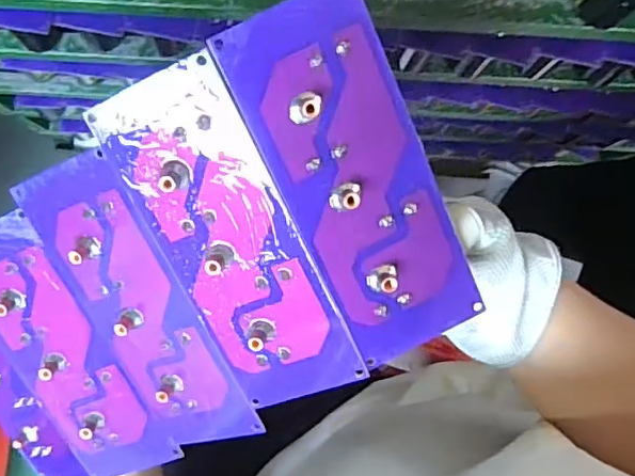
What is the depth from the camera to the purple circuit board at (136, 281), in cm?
25.4
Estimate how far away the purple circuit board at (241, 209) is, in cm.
23.0
